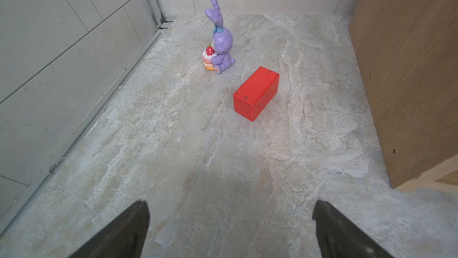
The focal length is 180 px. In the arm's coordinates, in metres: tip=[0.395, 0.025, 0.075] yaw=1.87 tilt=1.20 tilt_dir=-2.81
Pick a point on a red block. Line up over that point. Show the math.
Red block: at (257, 90)
Where the gripper would land: (239, 230)
Gap right in the picture ≈ 0.026 m
Gap up in the picture ≈ 0.118 m
Picture right, in the arm's axes = (cos(yaw), sin(yaw)) = (cos(1.87), sin(1.87)) = (-0.295, 0.956)
Picture up, in the arm's axes = (-sin(yaw), cos(yaw)) = (-0.956, -0.295)
Move = gap right · picture right + gap up · picture up = 0.026 · (-0.295, 0.956) + 0.118 · (-0.956, -0.295) = (-0.120, -0.010) m
New position = tip + move = (0.395, 0.025) + (-0.120, -0.010) = (0.275, 0.015) m
Length of the move = √((-0.120)² + (-0.010)²) = 0.120 m
Lined up before moving (within 0.02 m)? 0.120 ≥ 0.02, so no
